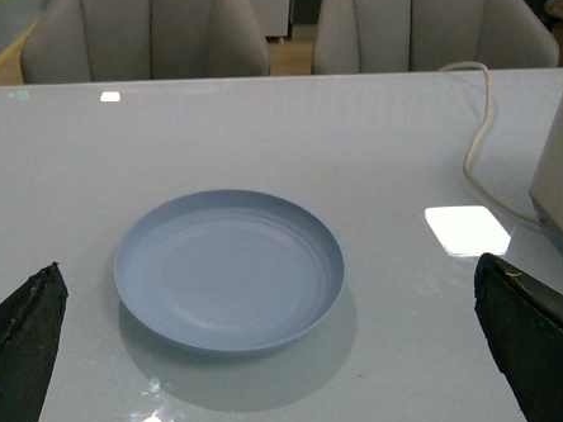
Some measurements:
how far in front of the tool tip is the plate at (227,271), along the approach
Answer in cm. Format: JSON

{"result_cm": 26.0}

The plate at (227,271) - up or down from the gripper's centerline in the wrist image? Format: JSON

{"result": "down"}

